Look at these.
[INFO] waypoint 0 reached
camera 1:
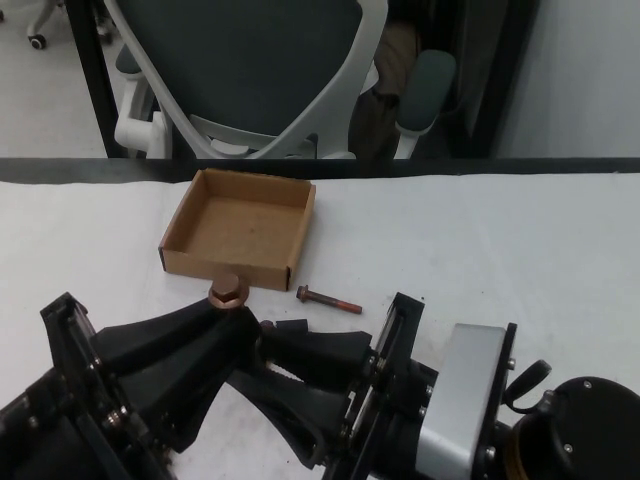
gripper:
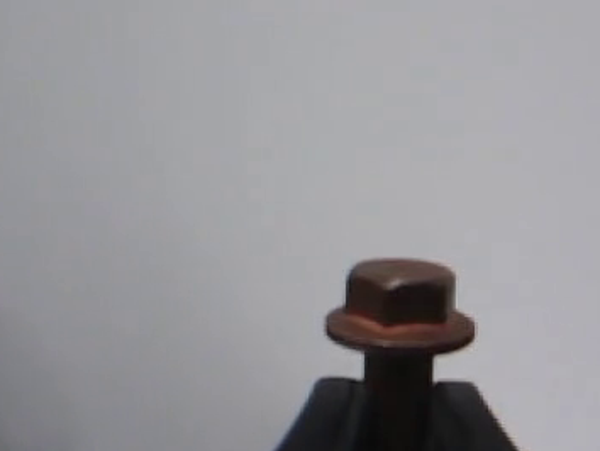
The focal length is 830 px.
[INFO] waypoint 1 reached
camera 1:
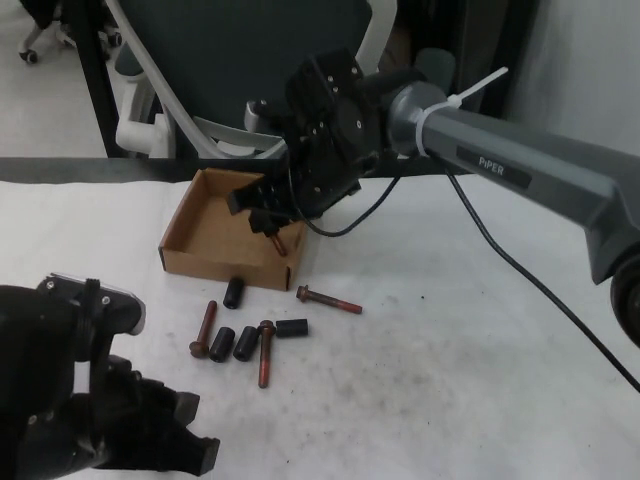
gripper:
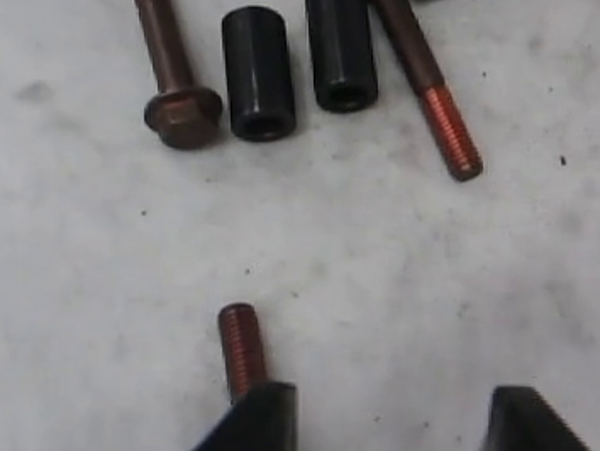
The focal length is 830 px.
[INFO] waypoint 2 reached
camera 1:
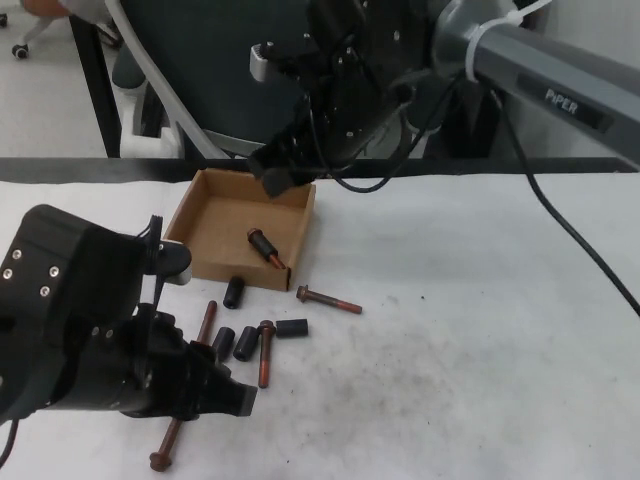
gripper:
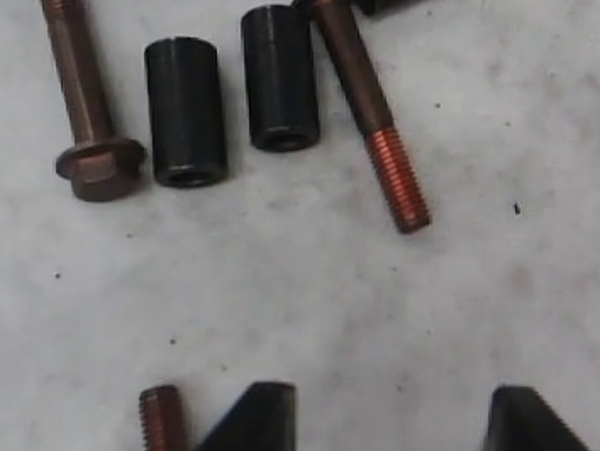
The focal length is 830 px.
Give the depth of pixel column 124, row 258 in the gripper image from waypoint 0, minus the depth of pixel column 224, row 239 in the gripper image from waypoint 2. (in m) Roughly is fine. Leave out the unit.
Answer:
0.93
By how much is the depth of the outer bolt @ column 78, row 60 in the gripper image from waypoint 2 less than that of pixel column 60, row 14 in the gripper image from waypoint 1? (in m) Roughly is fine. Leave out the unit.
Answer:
0.03
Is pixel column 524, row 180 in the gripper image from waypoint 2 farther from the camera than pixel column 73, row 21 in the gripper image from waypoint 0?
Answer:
no
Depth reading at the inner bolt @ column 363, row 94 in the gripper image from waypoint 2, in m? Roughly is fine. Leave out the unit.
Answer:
0.22
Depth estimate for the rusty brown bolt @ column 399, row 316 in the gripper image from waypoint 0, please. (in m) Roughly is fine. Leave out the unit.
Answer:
0.11
